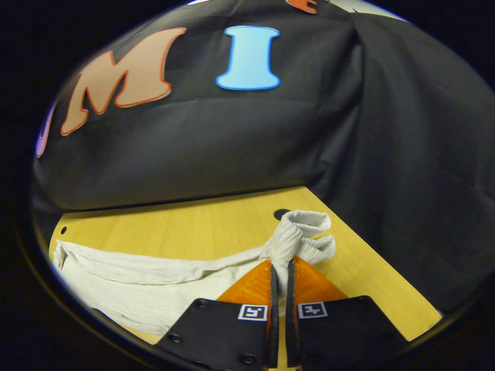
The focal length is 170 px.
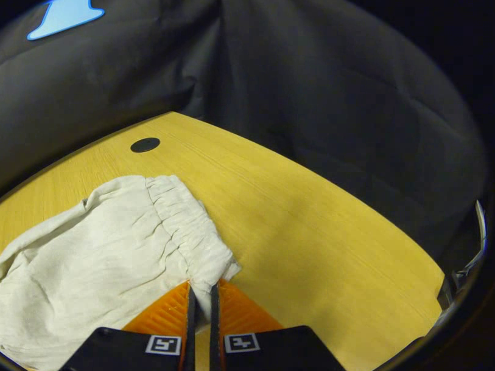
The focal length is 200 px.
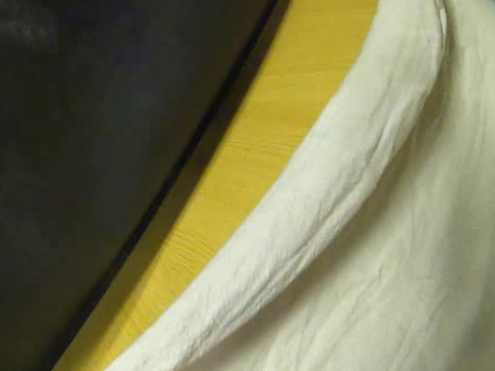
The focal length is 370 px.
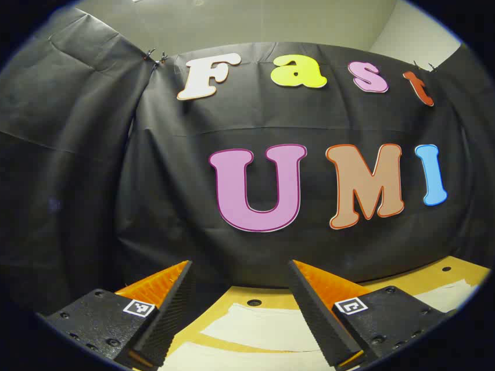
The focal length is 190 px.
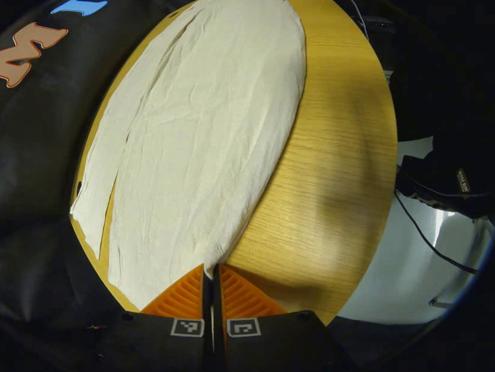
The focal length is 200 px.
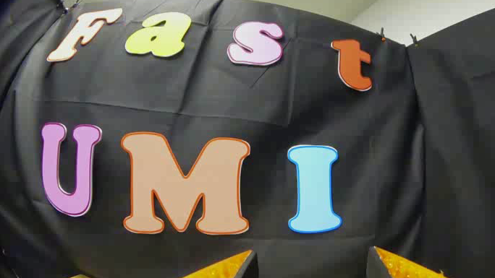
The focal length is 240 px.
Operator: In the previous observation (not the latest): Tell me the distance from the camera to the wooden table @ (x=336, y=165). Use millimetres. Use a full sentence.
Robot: From the lens, the wooden table @ (x=336, y=165) is about 114 mm away.
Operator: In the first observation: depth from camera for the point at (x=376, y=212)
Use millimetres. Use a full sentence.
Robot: The camera sees the point at (x=376, y=212) at a depth of 473 mm.
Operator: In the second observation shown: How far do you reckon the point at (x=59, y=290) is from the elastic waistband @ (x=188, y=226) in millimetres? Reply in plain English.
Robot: Straight-line distance, the point at (x=59, y=290) to the elastic waistband @ (x=188, y=226): 155 mm.
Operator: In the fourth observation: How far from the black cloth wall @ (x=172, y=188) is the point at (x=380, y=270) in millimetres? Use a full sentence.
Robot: In the real scene, the point at (x=380, y=270) and the black cloth wall @ (x=172, y=188) are separated by 925 mm, point to point.
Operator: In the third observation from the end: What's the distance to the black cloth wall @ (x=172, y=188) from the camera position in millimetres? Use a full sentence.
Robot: Along the camera's viewing axis, the black cloth wall @ (x=172, y=188) is 657 mm out.
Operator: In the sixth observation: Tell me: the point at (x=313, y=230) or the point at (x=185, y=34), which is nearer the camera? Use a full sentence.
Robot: Of the two, the point at (x=313, y=230) and the point at (x=185, y=34), the one nearest the camera is the point at (x=313, y=230).
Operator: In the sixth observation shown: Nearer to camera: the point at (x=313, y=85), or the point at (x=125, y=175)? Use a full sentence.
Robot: Between the point at (x=313, y=85) and the point at (x=125, y=175), the one that comes first in depth is the point at (x=125, y=175).
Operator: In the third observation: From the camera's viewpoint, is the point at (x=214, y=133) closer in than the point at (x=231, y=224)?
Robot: nope
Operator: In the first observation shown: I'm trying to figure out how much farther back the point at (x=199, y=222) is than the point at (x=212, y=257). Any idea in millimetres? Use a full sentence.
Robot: From the viewpoint, the point at (x=199, y=222) is farther than the point at (x=212, y=257) by approximately 121 mm.
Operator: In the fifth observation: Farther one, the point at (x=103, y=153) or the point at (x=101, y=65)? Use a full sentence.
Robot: Measured from the camera, the farther of the point at (x=103, y=153) and the point at (x=101, y=65) is the point at (x=101, y=65).
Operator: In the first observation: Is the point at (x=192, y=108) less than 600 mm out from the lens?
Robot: yep
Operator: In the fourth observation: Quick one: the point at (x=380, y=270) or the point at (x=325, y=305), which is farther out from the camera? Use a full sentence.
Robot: Of the point at (x=325, y=305) and the point at (x=380, y=270), the camera is farther from the point at (x=380, y=270).
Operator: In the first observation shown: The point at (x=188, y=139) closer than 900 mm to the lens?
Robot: yep
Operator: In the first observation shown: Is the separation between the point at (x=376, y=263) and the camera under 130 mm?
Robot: nope
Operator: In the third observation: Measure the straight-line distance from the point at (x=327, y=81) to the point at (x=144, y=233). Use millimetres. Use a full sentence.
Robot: The segment joining the point at (x=327, y=81) and the point at (x=144, y=233) has a length of 298 mm.
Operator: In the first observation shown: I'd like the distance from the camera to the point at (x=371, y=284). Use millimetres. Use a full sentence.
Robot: The camera's distance to the point at (x=371, y=284) comes out to 193 mm.
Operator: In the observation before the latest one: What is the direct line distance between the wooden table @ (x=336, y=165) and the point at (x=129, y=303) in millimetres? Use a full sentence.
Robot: Measured in 3D, the distance from the wooden table @ (x=336, y=165) to the point at (x=129, y=303) is 332 mm.
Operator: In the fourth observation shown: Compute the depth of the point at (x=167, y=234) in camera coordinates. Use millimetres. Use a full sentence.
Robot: The distance between the lens and the point at (x=167, y=234) is 664 mm.
